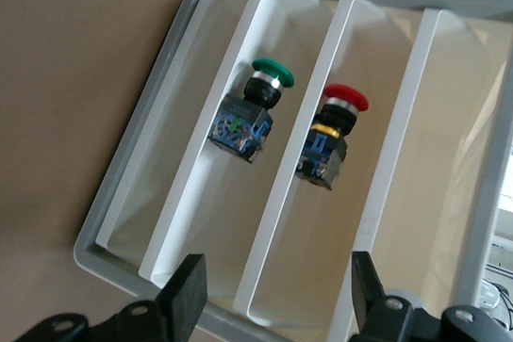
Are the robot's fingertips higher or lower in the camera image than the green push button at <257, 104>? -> lower
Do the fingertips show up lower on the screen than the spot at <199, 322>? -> no
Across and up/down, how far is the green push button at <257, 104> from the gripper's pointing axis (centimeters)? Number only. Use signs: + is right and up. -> -2.5, 7.3
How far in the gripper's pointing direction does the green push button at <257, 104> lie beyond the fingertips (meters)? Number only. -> 0.126
